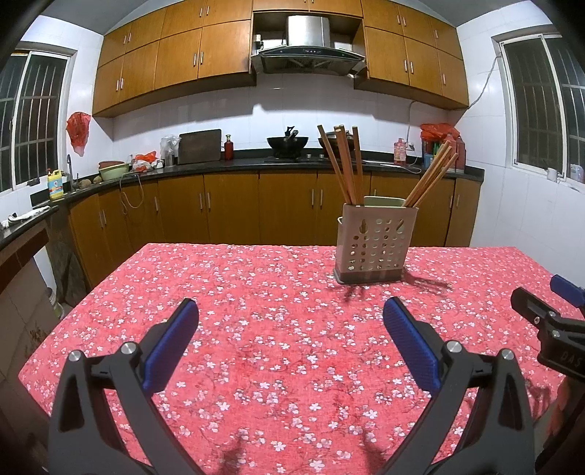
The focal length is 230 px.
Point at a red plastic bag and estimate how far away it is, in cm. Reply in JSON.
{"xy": [431, 132], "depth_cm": 168.9}
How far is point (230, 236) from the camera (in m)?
1.579
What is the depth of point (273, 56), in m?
1.237
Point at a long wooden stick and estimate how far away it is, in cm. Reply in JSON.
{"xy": [324, 136], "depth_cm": 28.4}
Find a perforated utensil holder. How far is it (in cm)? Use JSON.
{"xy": [370, 253], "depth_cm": 36.8}
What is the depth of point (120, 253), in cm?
139.7
